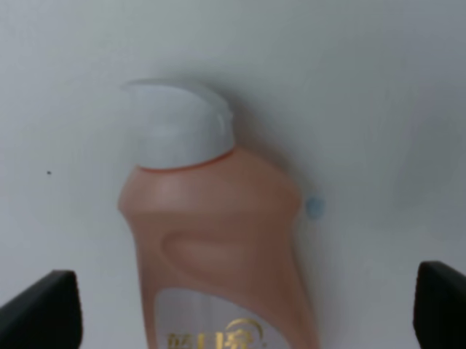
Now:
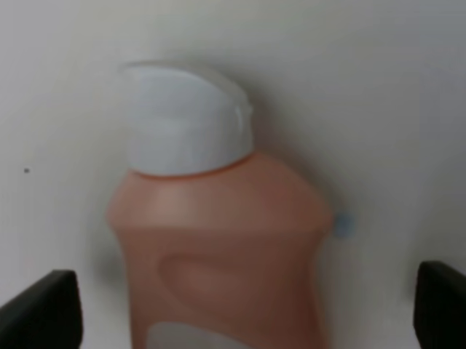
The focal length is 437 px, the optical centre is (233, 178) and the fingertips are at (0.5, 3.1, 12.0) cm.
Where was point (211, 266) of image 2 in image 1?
[205, 240]
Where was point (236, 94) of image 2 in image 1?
[218, 104]
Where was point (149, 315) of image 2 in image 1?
[157, 283]
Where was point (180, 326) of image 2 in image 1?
[182, 292]
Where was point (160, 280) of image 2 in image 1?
[164, 253]
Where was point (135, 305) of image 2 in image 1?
[145, 276]
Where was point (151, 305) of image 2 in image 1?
[157, 274]
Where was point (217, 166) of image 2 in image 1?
[205, 160]
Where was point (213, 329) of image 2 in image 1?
[209, 292]
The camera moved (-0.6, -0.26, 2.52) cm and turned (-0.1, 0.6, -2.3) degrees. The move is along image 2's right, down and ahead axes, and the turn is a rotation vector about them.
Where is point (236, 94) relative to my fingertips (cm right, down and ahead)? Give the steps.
In image 1: (218, 104)
Lens distortion: small
Without the rotation = (218, 104) rotated by (0.1, -0.6, 2.3) degrees = (216, 103)
Shift in x = 216 - 236 = -20 px
Pixels from centre = 216 - 233 = -17 px
Depth = (focal length · move right - pixels from centre · move ahead) / shift = (437 · (-0.6) - (-17) · 2.52) / (-20) = (-262.2 - (-42.84)) / (-20) = -219.36 / (-20) = 11.0 cm
Right of the camera = (x - centre x) · depth / focal length = (236 - 233) · 11.0 / 437 = 0.1 cm
Down from the camera = (y - centre y) · depth / focal length = (94 - 178) · 11.0 / 437 = -2.1 cm
Offset = (right, down, depth) - fingertips = (0.1, -2.1, 11.0) - (0.5, 3.1, 12.0) = (-0.4, -5.2, -1.0) cm
Would the fingertips close on that exact spot? no
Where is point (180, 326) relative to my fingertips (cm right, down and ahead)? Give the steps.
In image 1: (182, 292)
Lens distortion: small
Without the rotation = (182, 292) rotated by (0.1, -0.6, 2.3) degrees = (173, 289)
Shift in y = 289 - 326 = -37 px
Pixels from centre = 289 - 178 = 111 px
Depth = (focal length · move down - pixels from centre · move ahead) / shift = (437 · (-0.26) - 111 · 2.52) / (-37) = (-113.62 - 279.72) / (-37) = -393.34 / (-37) = 10.6 cm
Right of the camera = (x - centre x) · depth / focal length = (180 - 233) · 10.6 / 437 = -1.3 cm
Down from the camera = (y - centre y) · depth / focal length = (326 - 178) · 10.6 / 437 = 3.6 cm
Offset = (right, down, depth) - fingertips = (-1.3, 3.6, 10.6) - (0.5, 3.1, 12.0) = (-1.8, 0.5, -1.4) cm
Would the fingertips close on that exact spot? yes
